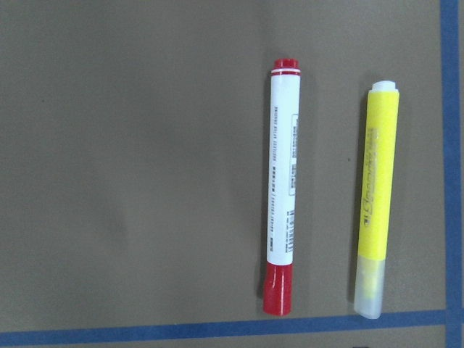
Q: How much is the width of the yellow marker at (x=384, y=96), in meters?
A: 0.015 m
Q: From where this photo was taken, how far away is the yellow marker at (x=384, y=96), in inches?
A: 7.0 in
